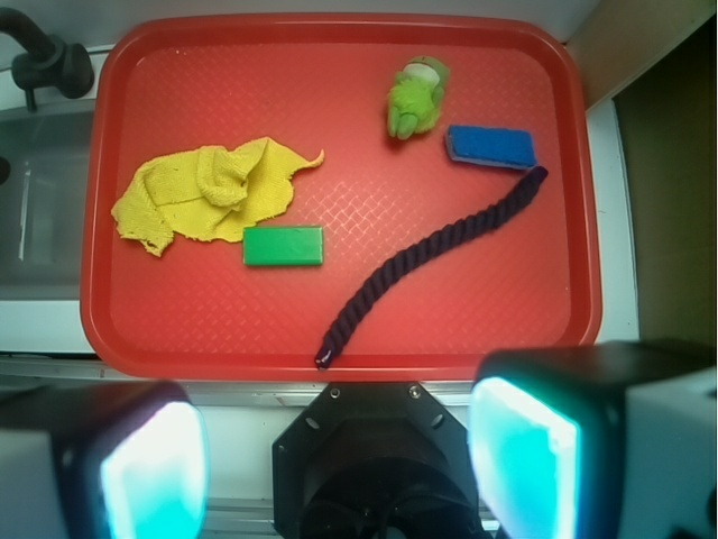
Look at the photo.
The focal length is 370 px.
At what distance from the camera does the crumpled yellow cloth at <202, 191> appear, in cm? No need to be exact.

27 cm

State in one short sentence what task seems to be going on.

A robot gripper seems to be positioned to pick up or sort objects on a tray.

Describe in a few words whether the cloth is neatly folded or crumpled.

crumpled

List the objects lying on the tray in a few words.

yellow cloth, green block, green plush toy, blue sponge, dark twisted rope

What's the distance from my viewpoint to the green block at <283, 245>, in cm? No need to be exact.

28 cm

